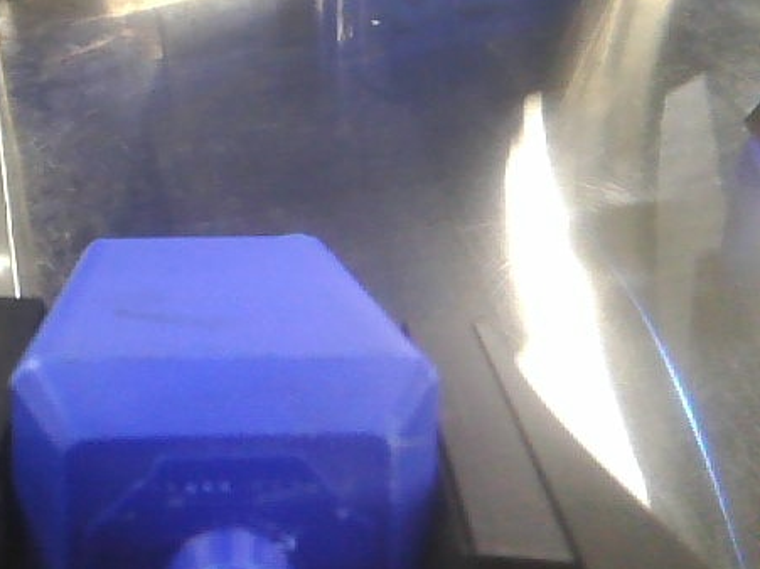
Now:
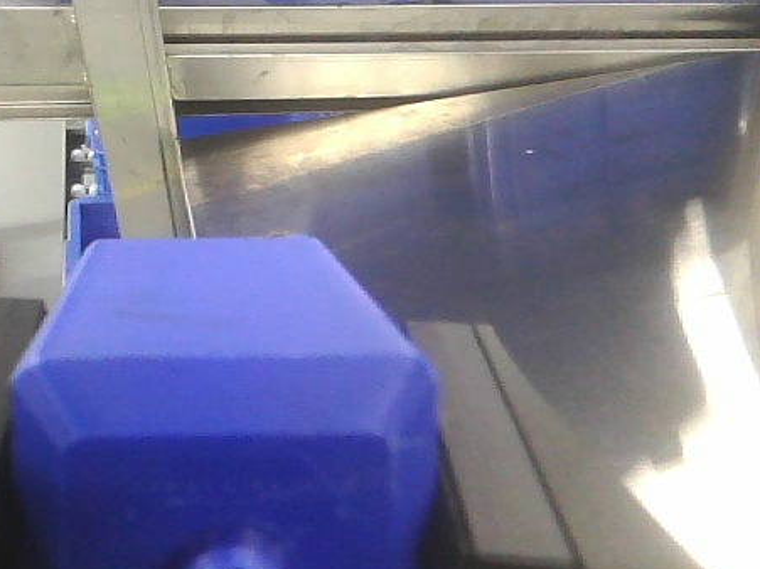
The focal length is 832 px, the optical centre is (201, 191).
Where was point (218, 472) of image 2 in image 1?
moved
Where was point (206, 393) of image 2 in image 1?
moved
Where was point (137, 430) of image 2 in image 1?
moved
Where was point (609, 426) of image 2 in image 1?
hidden
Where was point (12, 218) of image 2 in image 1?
out of view
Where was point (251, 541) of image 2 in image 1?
moved
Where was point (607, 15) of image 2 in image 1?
out of view
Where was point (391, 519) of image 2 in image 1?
on the gripper
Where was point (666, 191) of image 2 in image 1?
[505, 84]
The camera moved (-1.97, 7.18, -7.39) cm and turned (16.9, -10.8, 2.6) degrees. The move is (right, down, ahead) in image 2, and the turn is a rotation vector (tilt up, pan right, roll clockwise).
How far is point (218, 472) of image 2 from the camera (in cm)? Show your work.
Match in image 1: it moved, so can't triangulate
Depth by eye ≈ 7.5 cm
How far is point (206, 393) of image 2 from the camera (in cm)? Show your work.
Match in image 1: it moved, so can't triangulate
Depth by eye ≈ 7.7 cm
